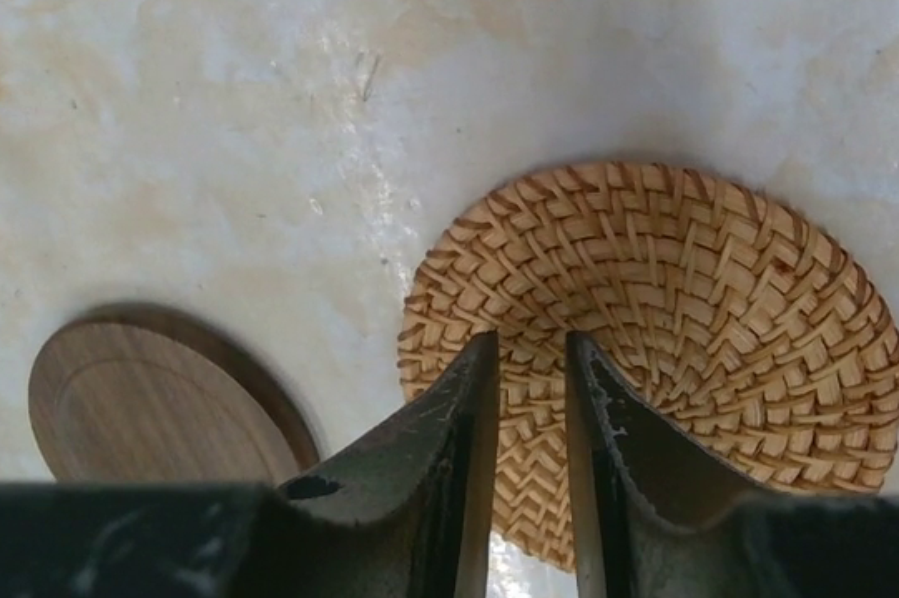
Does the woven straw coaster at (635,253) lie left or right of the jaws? right
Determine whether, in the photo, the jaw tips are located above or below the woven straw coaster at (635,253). below
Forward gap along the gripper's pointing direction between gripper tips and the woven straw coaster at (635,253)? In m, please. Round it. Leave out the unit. 0.01
